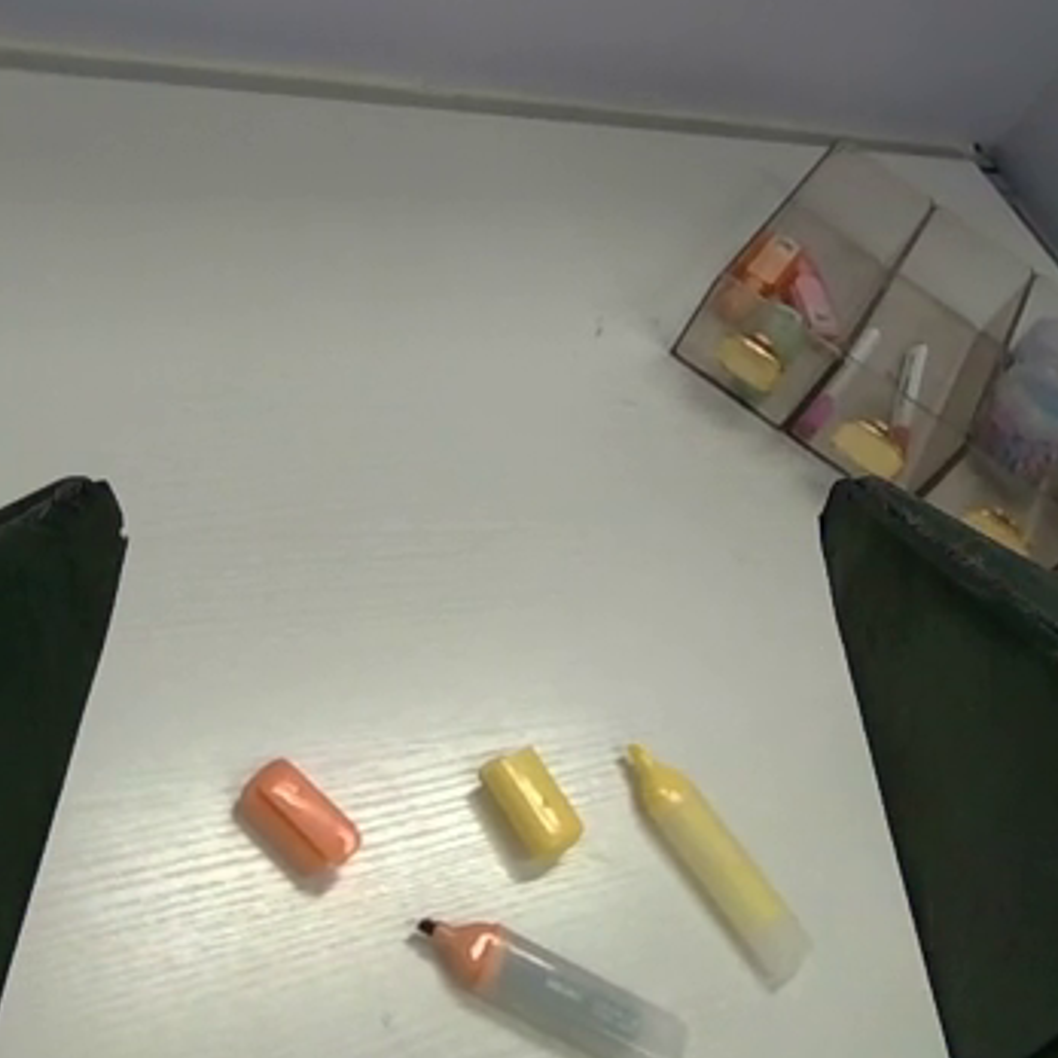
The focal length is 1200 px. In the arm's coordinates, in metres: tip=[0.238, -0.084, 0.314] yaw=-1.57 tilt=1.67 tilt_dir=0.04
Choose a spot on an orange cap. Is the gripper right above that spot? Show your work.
Orange cap: at (294, 818)
Spot straight below the gripper: below the image
Offset right in the image ≈ 0.031 m
Offset up in the image ≈ 0.088 m
Image right, in the arm's axes = (cos(yaw), sin(yaw)) = (cos(-1.57), sin(-1.57)) = (0.001, -1.000)
Image up, in the arm's axes = (-sin(yaw), cos(yaw)) = (1.000, 0.001)
Move = offset right · image right + offset up · image up = 0.031 · (0.001, -1.000) + 0.088 · (1.000, 0.001) = (0.088, -0.031) m
Goal = tip + move = (0.238, -0.084) + (0.088, -0.031) = (0.326, -0.115) m
Length of the move = √(0.088² + (-0.031)²) = 0.093 m
Lined up (within 0.02 m)? 0.093 ≥ 0.02, so no
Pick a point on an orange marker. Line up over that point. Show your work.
Orange marker: at (562, 1001)
Spot straight below the gripper: below the image
Offset right in the image ≈ 0.133 m
Offset up in the image ≈ 0.041 m
Image right, in the arm's axes = (cos(yaw), sin(yaw)) = (cos(-1.57), sin(-1.57)) = (0.001, -1.000)
Image up, in the arm's axes = (-sin(yaw), cos(yaw)) = (1.000, 0.001)
Move = offset right · image right + offset up · image up = 0.133 · (0.001, -1.000) + 0.041 · (1.000, 0.001) = (0.041, -0.133) m
Goal = tip + move = (0.238, -0.084) + (0.041, -0.133) = (0.279, -0.217) m
Length of the move = √(0.041² + (-0.133)²) = 0.139 m
Already lined up (within 0.02 m)? 0.139 ≥ 0.02, so no
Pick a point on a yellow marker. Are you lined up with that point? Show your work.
Yellow marker: at (693, 827)
Spot straight below the gripper: below the image
Offset right in the image ≈ 0.191 m
Offset up in the image ≈ 0.111 m
Image right, in the arm's axes = (cos(yaw), sin(yaw)) = (cos(-1.57), sin(-1.57)) = (0.001, -1.000)
Image up, in the arm's axes = (-sin(yaw), cos(yaw)) = (1.000, 0.001)
Move = offset right · image right + offset up · image up = 0.191 · (0.001, -1.000) + 0.111 · (1.000, 0.001) = (0.111, -0.191) m
Goal = tip + move = (0.238, -0.084) + (0.111, -0.191) = (0.349, -0.275) m
Length of the move = √(0.111² + (-0.191)²) = 0.221 m
Lined up (within 0.02 m)? 0.221 ≥ 0.02, so no
